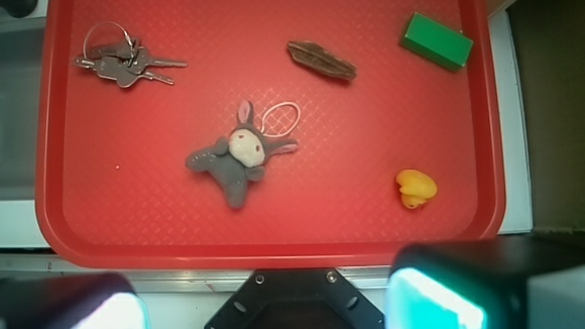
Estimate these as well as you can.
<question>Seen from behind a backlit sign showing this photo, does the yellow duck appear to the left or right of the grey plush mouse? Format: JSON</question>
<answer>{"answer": "left"}</answer>
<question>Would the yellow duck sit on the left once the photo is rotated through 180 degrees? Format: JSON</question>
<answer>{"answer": "yes"}</answer>
